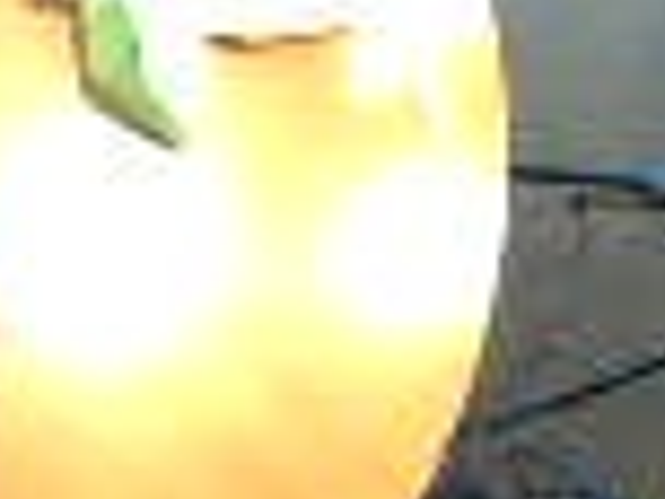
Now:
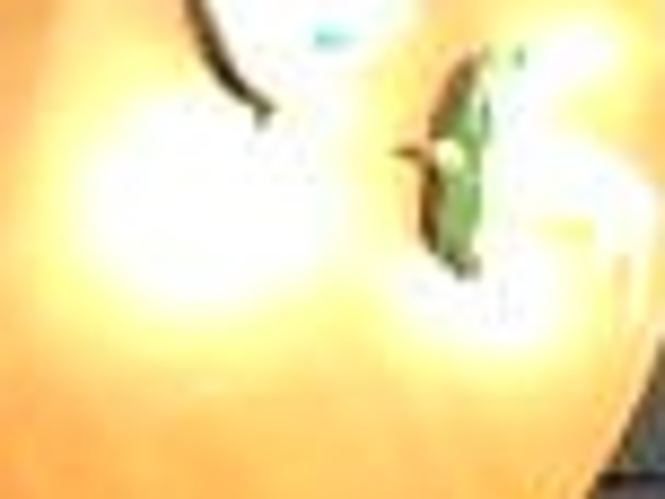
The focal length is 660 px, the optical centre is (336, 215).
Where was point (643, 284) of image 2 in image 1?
[443, 101]
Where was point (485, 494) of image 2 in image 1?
[299, 423]
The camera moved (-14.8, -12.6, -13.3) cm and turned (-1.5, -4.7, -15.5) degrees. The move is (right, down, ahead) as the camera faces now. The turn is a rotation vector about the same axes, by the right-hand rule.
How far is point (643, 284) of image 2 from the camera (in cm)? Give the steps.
In image 1: (443, 101)
Lens distortion: too large to triangulate
Depth ~ 60.8 cm
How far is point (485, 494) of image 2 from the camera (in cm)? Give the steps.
In image 1: (299, 423)
Lens distortion: too large to triangulate
Depth ~ 52.4 cm
